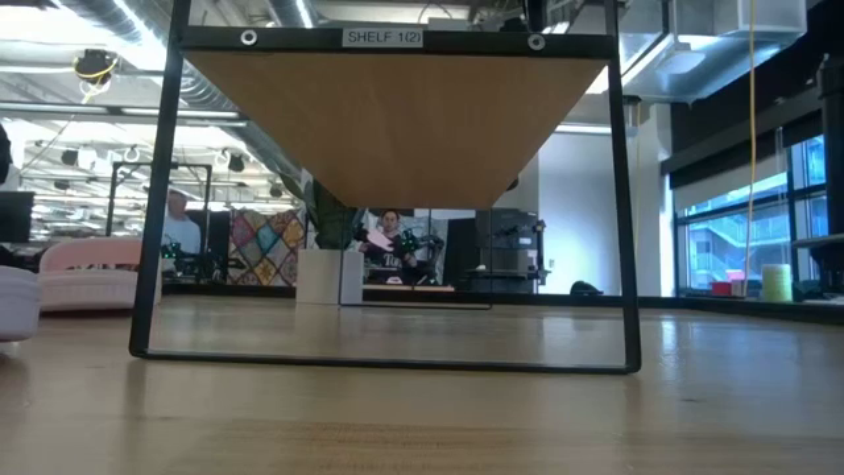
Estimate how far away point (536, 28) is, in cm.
50.1
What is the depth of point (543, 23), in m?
0.496
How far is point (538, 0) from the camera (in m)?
0.476
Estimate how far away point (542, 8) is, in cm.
48.1
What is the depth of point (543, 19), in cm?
49.2
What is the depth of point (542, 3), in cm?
47.6
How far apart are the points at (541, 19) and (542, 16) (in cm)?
0.3
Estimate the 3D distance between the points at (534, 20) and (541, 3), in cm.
2.0
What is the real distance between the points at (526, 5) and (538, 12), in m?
0.056
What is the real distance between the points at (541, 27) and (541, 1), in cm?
3.0
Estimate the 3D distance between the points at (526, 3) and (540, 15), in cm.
5.8
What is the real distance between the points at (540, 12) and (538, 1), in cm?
1.3
